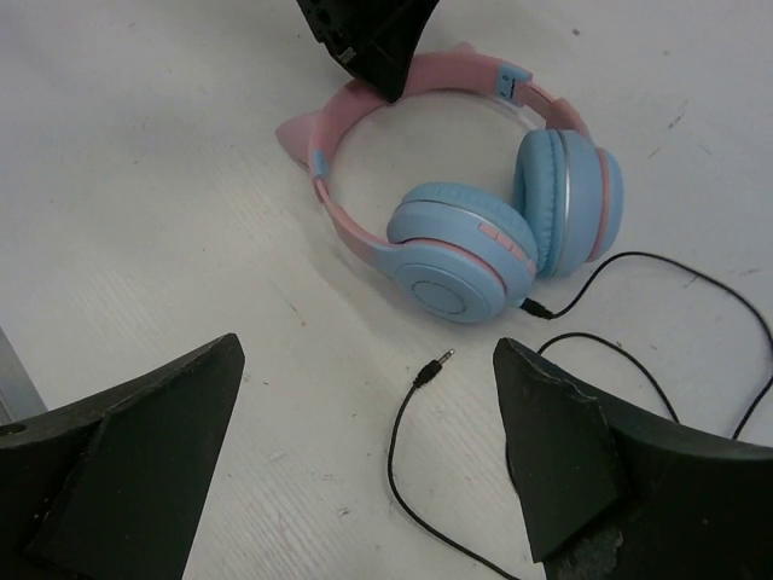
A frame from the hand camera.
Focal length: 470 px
### Which way should a wrist camera swing, right or left, to re-center its view from the pink headband to the blue ear cup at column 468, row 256?
right

### If the gripper closed right now aiming at the blue ear cup, on which side of the gripper, from the camera's view, would the blue ear cup be left behind, left or right?
right

### Swiping the pink headband away from the gripper: right or left, from the camera's view?
left

